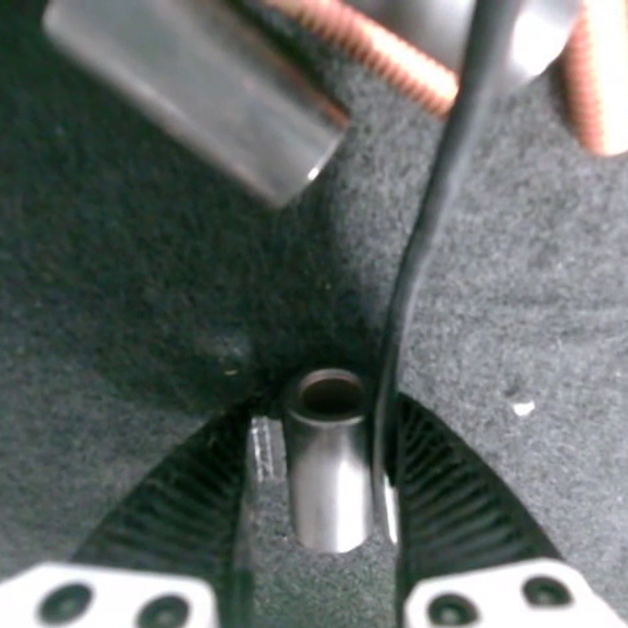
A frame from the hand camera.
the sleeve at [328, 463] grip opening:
1.7cm.
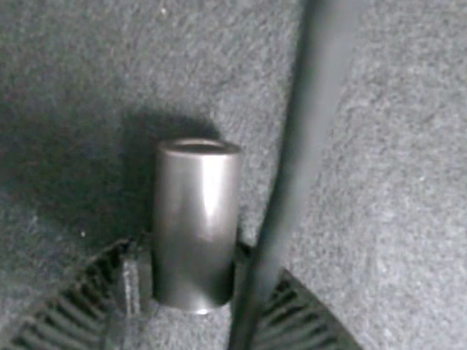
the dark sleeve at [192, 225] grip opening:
2.2cm.
